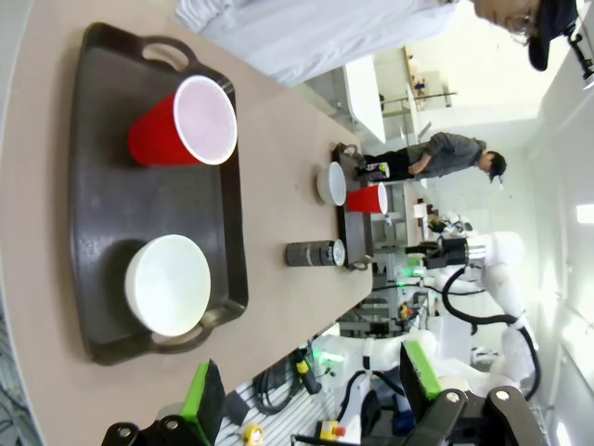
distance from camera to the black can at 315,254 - 661 mm
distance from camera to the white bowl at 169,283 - 374 mm
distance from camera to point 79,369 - 299 mm
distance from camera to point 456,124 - 3747 mm
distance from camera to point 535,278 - 3950 mm
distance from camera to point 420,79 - 4459 mm
